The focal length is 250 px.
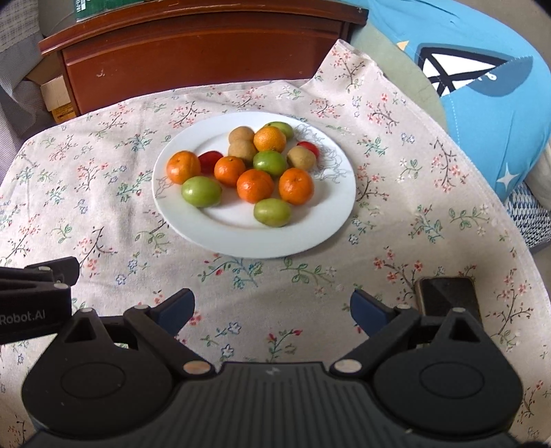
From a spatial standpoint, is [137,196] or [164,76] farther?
[164,76]

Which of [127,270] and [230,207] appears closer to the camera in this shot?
[127,270]

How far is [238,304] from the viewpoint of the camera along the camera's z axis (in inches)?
7.36

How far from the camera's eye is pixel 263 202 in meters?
0.21

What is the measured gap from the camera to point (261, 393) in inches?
1.89

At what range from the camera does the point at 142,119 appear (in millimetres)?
305

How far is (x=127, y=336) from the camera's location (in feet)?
0.26

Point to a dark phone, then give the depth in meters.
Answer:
(447,296), 0.188 meters

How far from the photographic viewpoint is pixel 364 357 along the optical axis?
0.197 ft

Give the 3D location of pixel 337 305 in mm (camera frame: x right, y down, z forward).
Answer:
(52, 58, 191)

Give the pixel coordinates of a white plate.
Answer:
(240, 237)

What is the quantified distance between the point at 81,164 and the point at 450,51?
44.6 cm

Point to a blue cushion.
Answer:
(482, 86)

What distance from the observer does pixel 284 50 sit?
0.32 m

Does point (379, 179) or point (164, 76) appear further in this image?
point (164, 76)

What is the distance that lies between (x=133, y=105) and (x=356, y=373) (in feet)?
1.37

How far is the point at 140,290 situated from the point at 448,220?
0.957 ft

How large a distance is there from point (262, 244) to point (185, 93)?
0.29 meters

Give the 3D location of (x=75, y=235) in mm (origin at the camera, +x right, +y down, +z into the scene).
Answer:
(-198, 4, 204)

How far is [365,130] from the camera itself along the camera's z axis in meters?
0.32
